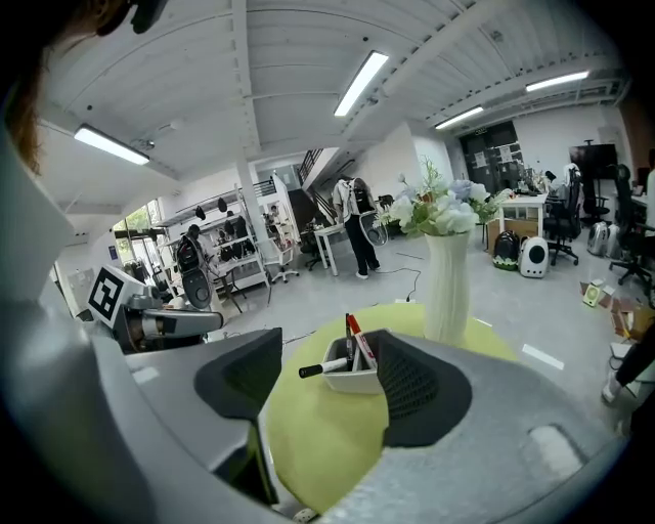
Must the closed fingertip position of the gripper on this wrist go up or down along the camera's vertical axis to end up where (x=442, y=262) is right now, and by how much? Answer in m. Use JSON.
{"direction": "up", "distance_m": 0.044}

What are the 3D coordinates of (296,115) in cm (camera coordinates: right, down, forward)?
(-54.4, -247.7, 210.8)

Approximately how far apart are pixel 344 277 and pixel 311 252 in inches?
43.00

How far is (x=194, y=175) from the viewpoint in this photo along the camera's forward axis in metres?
2.474

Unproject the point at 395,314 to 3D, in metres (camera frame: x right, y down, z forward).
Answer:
(0.195, 0.165, 0.408)

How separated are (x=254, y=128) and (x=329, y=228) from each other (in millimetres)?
2089

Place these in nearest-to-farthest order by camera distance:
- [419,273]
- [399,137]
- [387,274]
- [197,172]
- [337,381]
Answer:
[337,381], [419,273], [387,274], [197,172], [399,137]

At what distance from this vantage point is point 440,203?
18.9 cm

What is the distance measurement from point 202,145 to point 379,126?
12.248 ft

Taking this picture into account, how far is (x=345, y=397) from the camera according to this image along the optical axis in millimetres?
223

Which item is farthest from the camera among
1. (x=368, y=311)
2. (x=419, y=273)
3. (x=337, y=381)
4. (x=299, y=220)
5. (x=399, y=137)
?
(x=299, y=220)

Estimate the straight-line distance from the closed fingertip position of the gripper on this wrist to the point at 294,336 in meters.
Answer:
1.461

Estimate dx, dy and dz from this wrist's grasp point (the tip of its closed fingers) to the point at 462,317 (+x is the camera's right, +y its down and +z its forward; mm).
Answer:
(267, 64, 126)

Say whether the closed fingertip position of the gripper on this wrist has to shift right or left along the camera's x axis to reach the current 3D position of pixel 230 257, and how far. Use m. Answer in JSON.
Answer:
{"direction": "left", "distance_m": 1.750}

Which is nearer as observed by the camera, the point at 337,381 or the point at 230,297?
the point at 337,381

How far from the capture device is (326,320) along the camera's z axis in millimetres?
1463

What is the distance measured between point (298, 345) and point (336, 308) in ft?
1.897

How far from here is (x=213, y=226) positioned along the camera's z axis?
2.424m

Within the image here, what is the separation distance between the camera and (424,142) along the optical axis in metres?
2.873

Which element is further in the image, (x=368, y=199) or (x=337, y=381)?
(x=368, y=199)

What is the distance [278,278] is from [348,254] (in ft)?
5.338

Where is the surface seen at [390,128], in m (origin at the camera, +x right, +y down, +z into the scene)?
(1.553, -3.183, 3.015)

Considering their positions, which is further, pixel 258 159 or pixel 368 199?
pixel 258 159

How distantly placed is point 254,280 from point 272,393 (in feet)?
9.526

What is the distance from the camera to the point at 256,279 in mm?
2853

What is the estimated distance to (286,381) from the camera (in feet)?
0.914

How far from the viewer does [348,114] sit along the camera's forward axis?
237.5 centimetres
